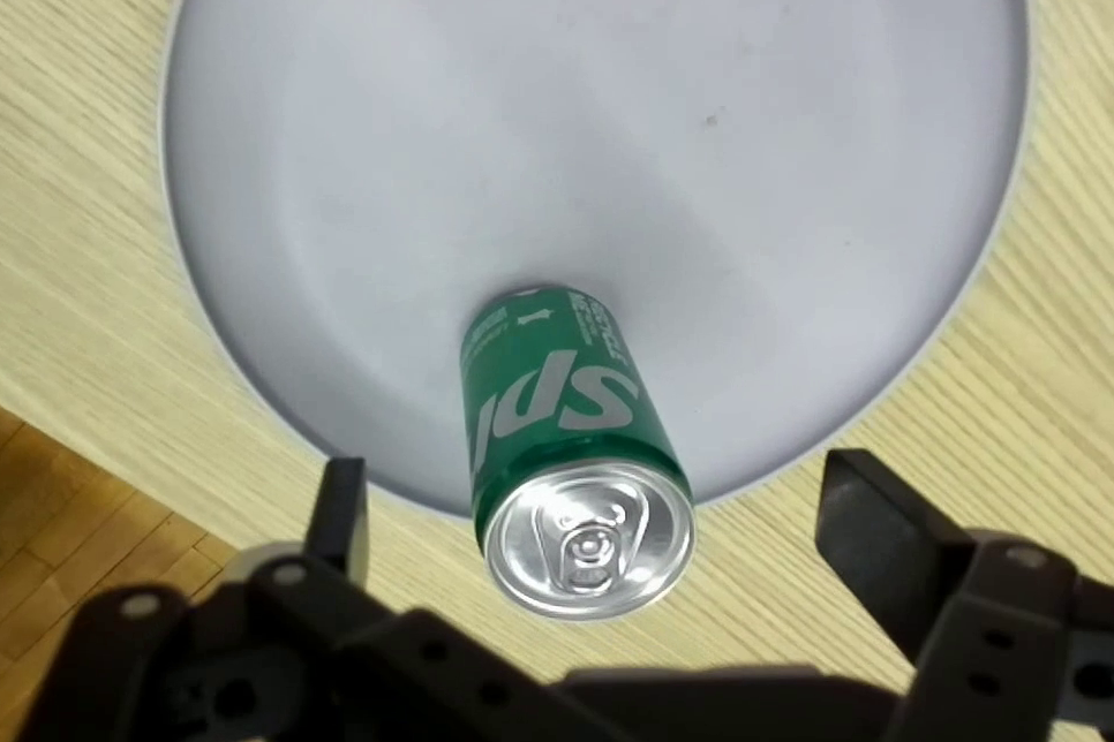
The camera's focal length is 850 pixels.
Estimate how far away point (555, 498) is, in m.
0.204
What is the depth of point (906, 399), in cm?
31.3
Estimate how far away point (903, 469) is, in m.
0.327
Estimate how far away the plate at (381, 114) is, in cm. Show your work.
True size ≈ 26.2 cm
Edge pixels: (180, 251), (984, 251)
Apparent size = 984 - 180 = 804 px
Distance = focal length × true size / apparent size = 850 × 26.2 / 804 = 27.7 cm
